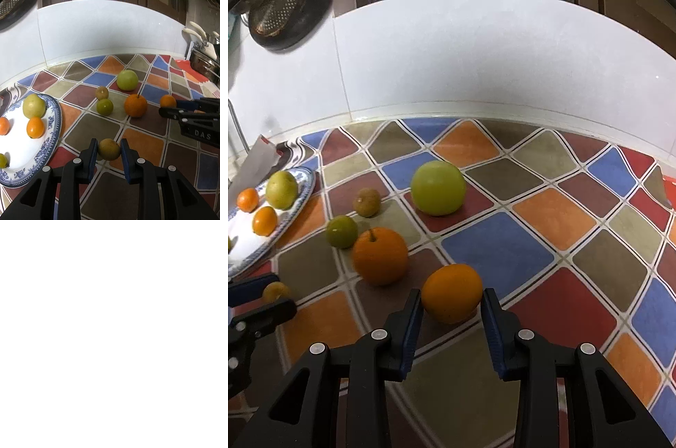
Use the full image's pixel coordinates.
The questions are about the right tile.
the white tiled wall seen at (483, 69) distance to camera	23.4 centimeters
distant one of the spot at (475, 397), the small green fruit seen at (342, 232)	the small green fruit seen at (342, 232)
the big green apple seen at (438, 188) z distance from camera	17.2 centimeters
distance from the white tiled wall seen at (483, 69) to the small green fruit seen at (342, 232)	26.7 centimeters
